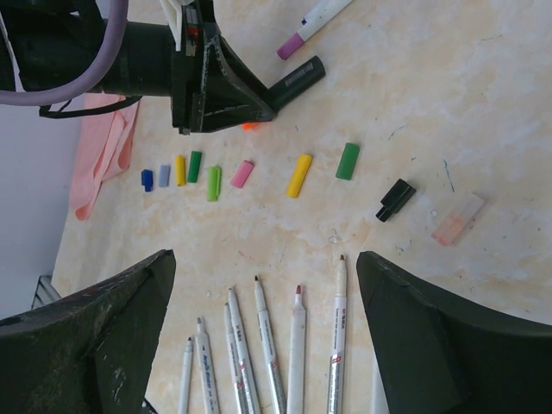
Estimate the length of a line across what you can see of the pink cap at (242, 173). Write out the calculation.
True span ≈ 3.2 cm
Opposite edges: (234, 187), (250, 161)
Span in the image = √((250 - 234)² + (187 - 161)²) = 31 px
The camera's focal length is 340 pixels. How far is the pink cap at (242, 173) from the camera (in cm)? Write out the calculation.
Distance = focal length × true span / span in the image = 340 × 3.2 / 31 = 35.1 cm
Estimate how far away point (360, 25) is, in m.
0.307
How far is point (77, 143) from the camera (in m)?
0.770
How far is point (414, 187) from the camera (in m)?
0.252
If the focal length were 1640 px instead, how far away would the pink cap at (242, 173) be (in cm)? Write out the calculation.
Distance = focal length × true span / span in the image = 1640 × 3.2 / 31 = 169.3 cm
